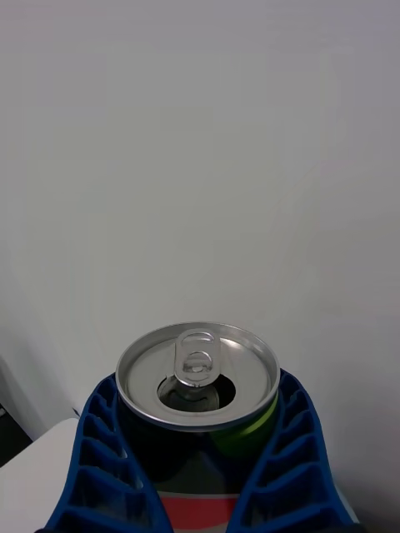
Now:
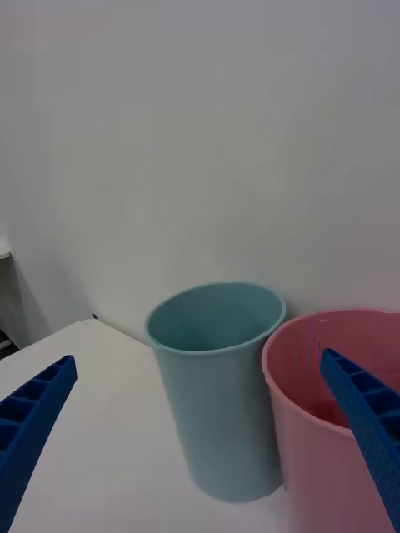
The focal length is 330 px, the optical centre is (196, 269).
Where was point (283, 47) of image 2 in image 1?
[302, 58]
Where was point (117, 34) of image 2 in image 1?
[19, 78]
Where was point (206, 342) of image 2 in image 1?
out of view
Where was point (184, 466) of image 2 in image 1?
out of view
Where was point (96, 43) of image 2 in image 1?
out of view
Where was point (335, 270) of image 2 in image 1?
out of view
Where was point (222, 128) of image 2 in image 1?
[198, 213]
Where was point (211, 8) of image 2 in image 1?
[145, 10]
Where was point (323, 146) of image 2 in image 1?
out of view
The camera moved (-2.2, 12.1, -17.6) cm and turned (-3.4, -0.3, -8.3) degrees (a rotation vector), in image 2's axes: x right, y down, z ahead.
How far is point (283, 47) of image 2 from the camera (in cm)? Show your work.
In image 1: (302, 58)
Lens distortion: too large to triangulate
Depth ≈ 31.7 cm
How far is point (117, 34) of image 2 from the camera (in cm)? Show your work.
In image 1: (19, 78)
Lens distortion: too large to triangulate
Depth ≈ 47.6 cm
